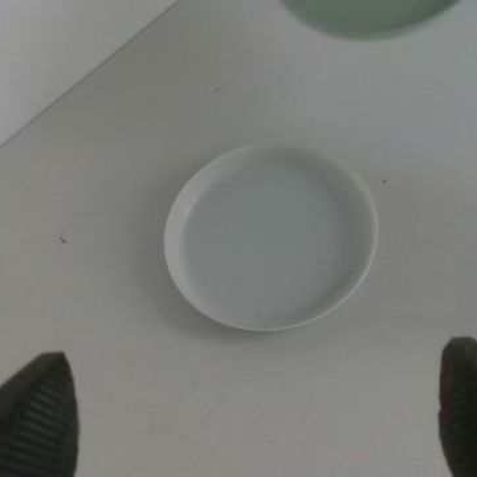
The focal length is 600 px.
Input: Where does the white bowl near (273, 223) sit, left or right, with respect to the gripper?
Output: right
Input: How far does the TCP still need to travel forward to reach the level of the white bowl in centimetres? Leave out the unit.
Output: 42.2
